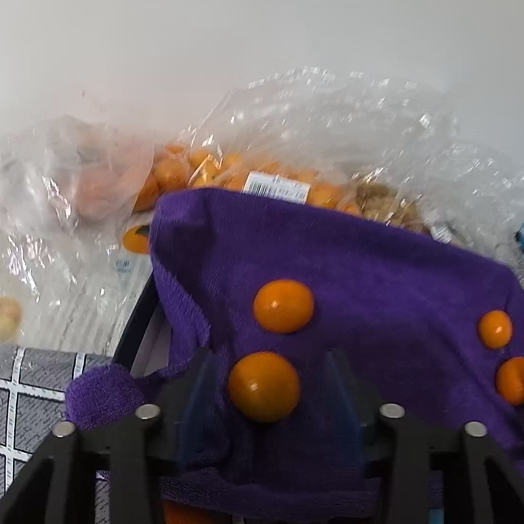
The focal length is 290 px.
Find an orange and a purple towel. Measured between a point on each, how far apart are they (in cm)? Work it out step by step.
Orange: at (263, 386), depth ≈ 12.6 cm
Purple towel: at (378, 278), depth ≈ 23.1 cm
Gap across the image ≈ 10.5 cm
Depth gap = 23.1 − 12.6 = 10.5 cm
Total distance = √(gap across the image² + depth gap²) = √(10.5² + 10.5²) = 14.8 cm
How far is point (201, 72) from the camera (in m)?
0.26
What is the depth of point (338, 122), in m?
0.27
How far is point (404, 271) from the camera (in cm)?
24.0
